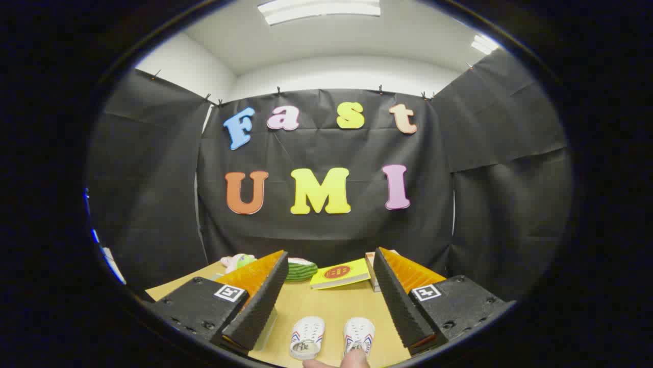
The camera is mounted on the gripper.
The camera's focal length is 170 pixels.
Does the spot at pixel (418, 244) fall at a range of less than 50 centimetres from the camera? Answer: No.
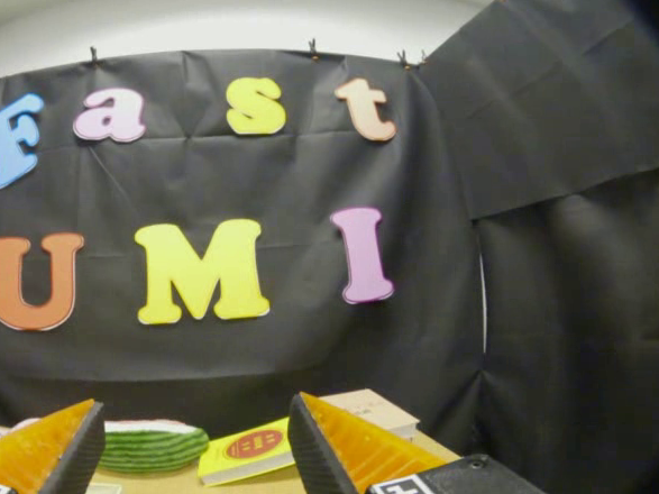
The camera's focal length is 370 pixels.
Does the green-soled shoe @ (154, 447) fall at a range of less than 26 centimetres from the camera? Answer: No.
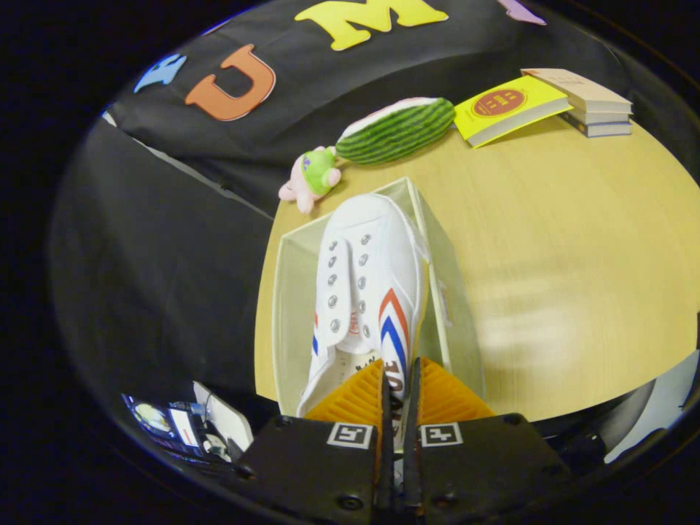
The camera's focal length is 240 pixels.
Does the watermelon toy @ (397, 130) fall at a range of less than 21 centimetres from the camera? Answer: No.
